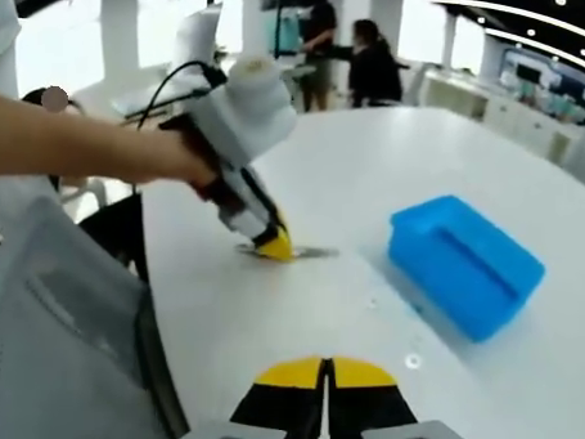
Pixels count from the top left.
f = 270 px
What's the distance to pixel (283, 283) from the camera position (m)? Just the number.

0.285

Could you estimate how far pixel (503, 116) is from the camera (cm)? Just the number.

180.3

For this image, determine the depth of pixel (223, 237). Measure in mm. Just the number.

345

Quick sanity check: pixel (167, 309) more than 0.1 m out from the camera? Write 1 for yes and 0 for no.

1

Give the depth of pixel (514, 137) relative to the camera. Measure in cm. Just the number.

175.8

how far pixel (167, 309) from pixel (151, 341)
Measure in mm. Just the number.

45

